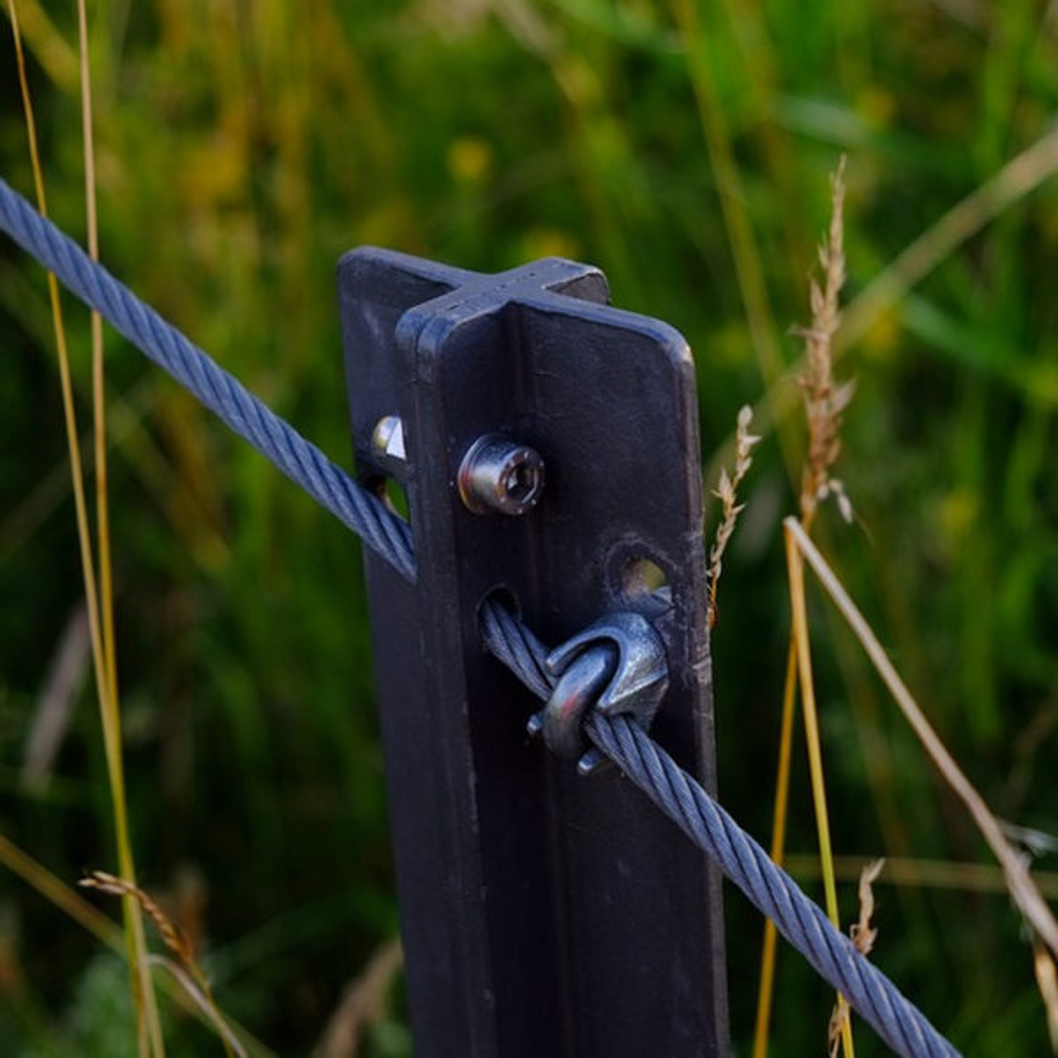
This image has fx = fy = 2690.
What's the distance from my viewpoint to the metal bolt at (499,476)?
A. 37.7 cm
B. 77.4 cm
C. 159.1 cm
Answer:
A
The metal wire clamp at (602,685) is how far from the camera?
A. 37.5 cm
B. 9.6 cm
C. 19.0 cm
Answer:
A
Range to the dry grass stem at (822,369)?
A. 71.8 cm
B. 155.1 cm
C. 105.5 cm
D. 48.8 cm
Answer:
D
